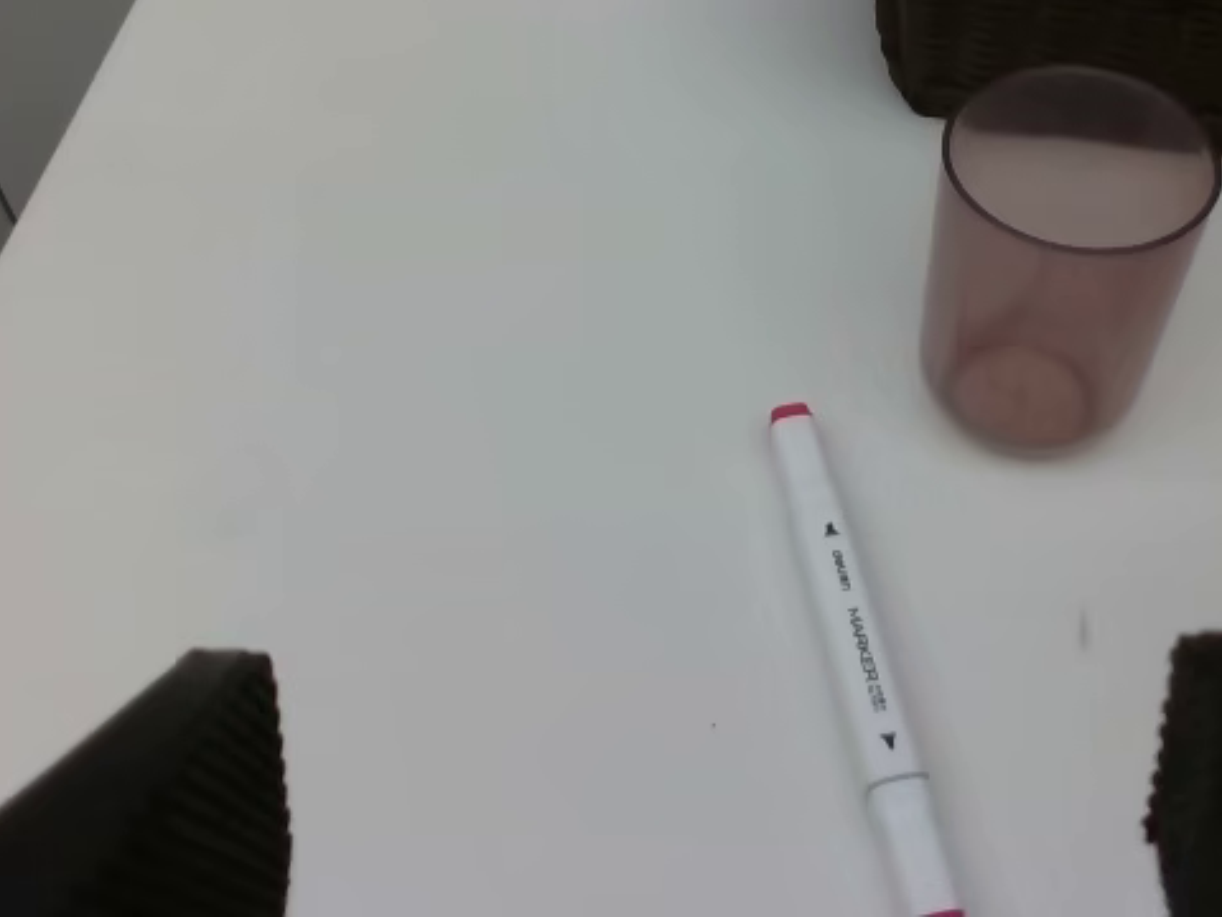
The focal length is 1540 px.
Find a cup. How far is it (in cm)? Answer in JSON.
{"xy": [1070, 263], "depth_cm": 34.3}
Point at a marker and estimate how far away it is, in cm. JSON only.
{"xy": [861, 650], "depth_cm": 35.9}
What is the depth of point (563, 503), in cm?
40.1
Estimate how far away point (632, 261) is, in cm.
45.5
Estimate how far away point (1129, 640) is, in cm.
37.2
